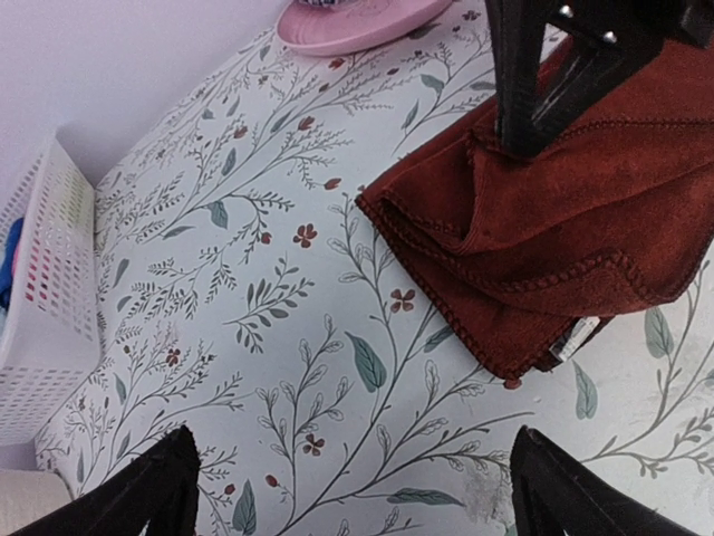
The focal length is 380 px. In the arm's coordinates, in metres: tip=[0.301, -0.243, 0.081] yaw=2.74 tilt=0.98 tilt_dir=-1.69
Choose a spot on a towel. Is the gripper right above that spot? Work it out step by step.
Towel: at (521, 248)
Spot straight below the gripper: (419, 449)
Offset right in the image ≈ 0.057 m
Offset up in the image ≈ 0.083 m
Image right, in the arm's axes = (cos(yaw), sin(yaw)) = (cos(2.74), sin(2.74)) = (-0.920, 0.391)
Image up, in the arm's axes = (-sin(yaw), cos(yaw)) = (-0.391, -0.920)
Move = offset right × image right + offset up × image up = 0.057 × (-0.920, 0.391) + 0.083 × (-0.391, -0.920) = (-0.085, -0.054) m
Target = tip + move = (0.301, -0.243) + (-0.085, -0.054) = (0.216, -0.297) m
Distance to move = √((-0.085)² + (-0.054)²) = 0.101 m
Lined up (within 0.02 m)? 0.101 ≥ 0.02, so no
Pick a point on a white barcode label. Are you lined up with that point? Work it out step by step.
White barcode label: at (573, 340)
Spot straight below the gripper: (419, 449)
Offset right in the image ≈ 0.072 m
Offset up in the image ≈ 0.037 m
Image right, in the arm's axes = (cos(yaw), sin(yaw)) = (cos(2.74), sin(2.74)) = (-0.920, 0.391)
Image up, in the arm's axes = (-sin(yaw), cos(yaw)) = (-0.391, -0.920)
Move = offset right × image right + offset up × image up = 0.072 × (-0.920, 0.391) + 0.037 × (-0.391, -0.920) = (-0.081, -0.006) m
Target = tip + move = (0.301, -0.243) + (-0.081, -0.006) = (0.220, -0.249) m
Distance to move = √((-0.081)² + (-0.006)²) = 0.081 m
Lined up (within 0.02 m)? 0.081 ≥ 0.02, so no
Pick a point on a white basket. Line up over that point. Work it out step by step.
White basket: at (50, 337)
Spot straight below the gripper: (419, 449)
Offset right in the image ≈ -0.252 m
Offset up in the image ≈ 0.054 m
Image right, in the arm's axes = (cos(yaw), sin(yaw)) = (cos(2.74), sin(2.74)) = (-0.920, 0.391)
Image up, in the arm's axes = (-sin(yaw), cos(yaw)) = (-0.391, -0.920)
Move = offset right × image right + offset up × image up = -0.252 × (-0.920, 0.391) + 0.054 × (-0.391, -0.920) = (0.211, -0.148) m
Target = tip + move = (0.301, -0.243) + (0.211, -0.148) = (0.512, -0.391) m
Distance to move = √(0.211² + (-0.148)²) = 0.258 m
Lined up before moving (within 0.02 m)? 0.258 ≥ 0.02, so no
